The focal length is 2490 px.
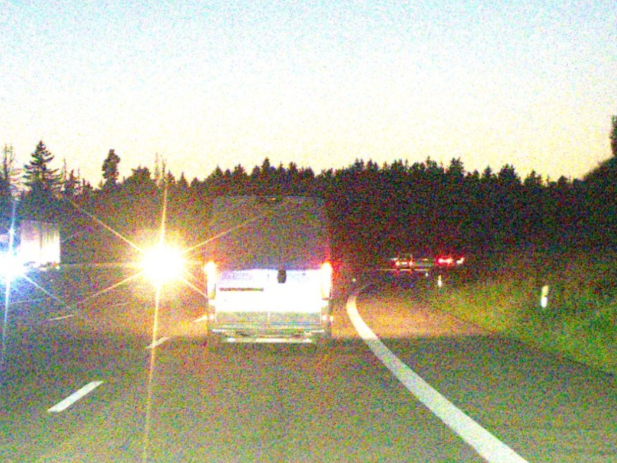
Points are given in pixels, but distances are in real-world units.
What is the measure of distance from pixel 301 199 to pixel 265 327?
202cm

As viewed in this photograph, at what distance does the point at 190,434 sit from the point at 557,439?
3.19 m

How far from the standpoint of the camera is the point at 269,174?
37989 mm

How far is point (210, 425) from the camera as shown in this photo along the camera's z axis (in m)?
22.9

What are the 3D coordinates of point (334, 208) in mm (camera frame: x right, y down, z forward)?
(402, -356, 37985)

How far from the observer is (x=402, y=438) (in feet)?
70.1

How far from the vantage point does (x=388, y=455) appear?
63.7 ft

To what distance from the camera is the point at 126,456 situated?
1899 centimetres

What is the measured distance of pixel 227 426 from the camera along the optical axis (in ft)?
75.1

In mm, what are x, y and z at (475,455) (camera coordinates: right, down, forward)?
(1309, 1746, 19523)

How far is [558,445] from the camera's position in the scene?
67.4 feet

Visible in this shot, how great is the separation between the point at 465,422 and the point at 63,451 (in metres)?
5.32

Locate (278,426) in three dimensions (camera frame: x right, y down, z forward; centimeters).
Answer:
(-28, 178, 2288)

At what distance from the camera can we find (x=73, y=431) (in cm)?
2168

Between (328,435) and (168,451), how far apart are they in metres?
2.48

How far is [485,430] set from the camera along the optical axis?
22.5 m
